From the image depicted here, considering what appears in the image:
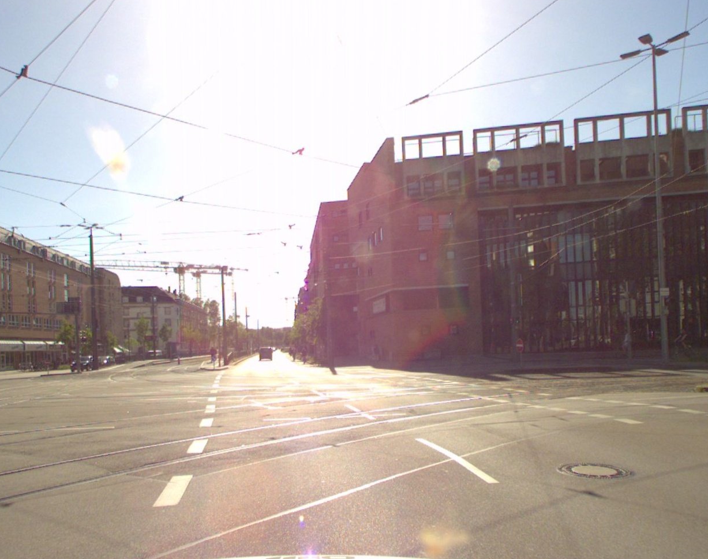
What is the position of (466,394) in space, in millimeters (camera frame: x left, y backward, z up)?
(-3168, -16161, -3284)

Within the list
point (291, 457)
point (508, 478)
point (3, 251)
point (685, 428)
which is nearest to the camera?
point (508, 478)

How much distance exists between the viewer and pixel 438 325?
167 feet

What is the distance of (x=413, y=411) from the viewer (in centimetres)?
1279

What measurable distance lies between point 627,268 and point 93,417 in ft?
144

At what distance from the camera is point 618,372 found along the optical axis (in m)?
22.6

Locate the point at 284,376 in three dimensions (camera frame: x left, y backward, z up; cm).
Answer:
(377, -2922, -513)

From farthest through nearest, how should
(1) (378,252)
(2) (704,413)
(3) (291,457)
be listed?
1. (1) (378,252)
2. (2) (704,413)
3. (3) (291,457)

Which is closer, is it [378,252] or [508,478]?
[508,478]

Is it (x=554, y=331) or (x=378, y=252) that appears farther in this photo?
(x=378, y=252)

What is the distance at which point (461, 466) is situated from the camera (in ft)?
21.7

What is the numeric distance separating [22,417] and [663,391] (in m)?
17.0

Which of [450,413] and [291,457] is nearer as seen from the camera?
[291,457]

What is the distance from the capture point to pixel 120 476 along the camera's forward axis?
22.2 ft

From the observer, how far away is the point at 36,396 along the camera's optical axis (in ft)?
70.9

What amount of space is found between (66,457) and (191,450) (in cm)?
196

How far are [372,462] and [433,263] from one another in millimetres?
45248

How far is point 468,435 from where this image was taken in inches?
354

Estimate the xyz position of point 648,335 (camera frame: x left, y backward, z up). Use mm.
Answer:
(-22827, -46085, -4534)

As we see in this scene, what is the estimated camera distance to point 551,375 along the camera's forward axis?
22.9 m

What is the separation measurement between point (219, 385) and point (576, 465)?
64.2 ft

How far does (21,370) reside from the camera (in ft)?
229

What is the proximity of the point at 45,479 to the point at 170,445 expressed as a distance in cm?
250
